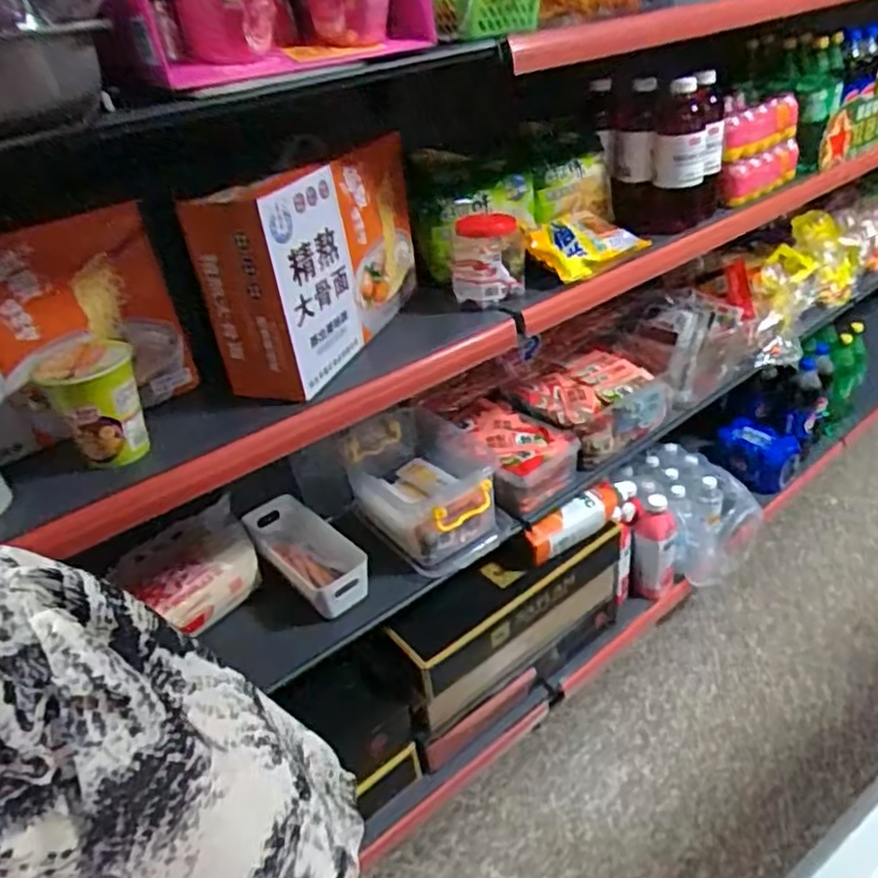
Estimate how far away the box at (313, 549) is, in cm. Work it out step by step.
Edges: (263, 504), (360, 602)
True size ≈ 21.9 cm
Apparent size = √((360 - 263)² + (602 - 504)²) = 138 px
Focal length ≈ 700 px
Depth = focal length × true size / apparent size = 700 × 21.9 / 138 = 111.1 cm
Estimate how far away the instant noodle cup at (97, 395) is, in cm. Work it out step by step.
Edges: (80, 338), (105, 468)
True size ≈ 14.1 cm
Apparent size = √((105 - 80)² + (468 - 338)²) = 132 px
Depth = focal length × true size / apparent size = 700 × 14.1 / 132 = 74.8 cm
